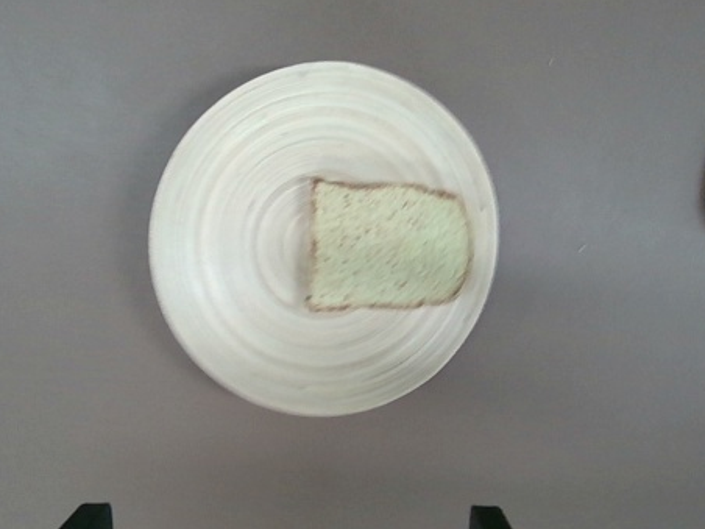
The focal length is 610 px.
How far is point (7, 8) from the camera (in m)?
0.47
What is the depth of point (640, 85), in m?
0.58
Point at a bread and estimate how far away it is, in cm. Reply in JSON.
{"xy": [392, 247], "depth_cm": 53.5}
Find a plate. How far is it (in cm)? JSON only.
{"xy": [228, 234], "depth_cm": 52.7}
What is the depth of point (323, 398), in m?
0.56
